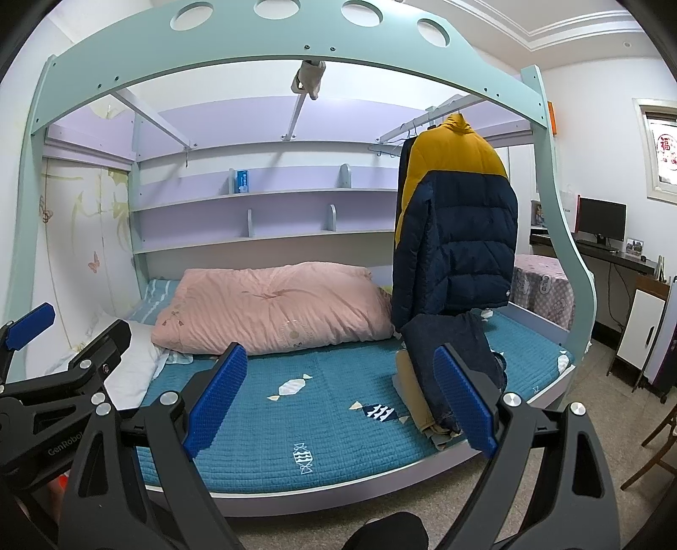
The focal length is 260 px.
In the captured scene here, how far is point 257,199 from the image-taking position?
136.4 cm

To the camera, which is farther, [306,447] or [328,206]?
[328,206]

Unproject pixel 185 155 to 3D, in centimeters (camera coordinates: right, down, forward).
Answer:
(-90.6, -70.8, 121.7)

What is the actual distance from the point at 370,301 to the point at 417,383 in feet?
1.495

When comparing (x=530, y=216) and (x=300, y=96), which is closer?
(x=300, y=96)

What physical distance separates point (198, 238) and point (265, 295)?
65.4 centimetres

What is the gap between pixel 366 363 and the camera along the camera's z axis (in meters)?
0.917

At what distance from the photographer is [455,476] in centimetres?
72.7

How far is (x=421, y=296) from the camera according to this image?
876mm

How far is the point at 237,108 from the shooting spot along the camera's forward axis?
3.921 ft

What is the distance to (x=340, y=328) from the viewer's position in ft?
3.173

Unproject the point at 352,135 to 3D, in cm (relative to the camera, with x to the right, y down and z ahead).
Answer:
(7.9, -85.8, 143.1)

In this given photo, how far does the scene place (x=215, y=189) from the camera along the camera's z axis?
130.4 centimetres

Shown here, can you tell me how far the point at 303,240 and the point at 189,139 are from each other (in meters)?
0.933

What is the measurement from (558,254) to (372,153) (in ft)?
4.007

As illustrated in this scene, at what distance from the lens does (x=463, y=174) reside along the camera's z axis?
83.6cm

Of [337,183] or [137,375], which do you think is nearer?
[137,375]

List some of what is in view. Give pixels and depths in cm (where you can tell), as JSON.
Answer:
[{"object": "monitor", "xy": [601, 224]}, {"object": "pink-covered table", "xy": [541, 288], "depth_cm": 95.0}, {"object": "pink duvet", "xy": [270, 309], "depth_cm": 96.3}, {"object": "teal quilted bedspread", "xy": [312, 419], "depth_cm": 64.8}]
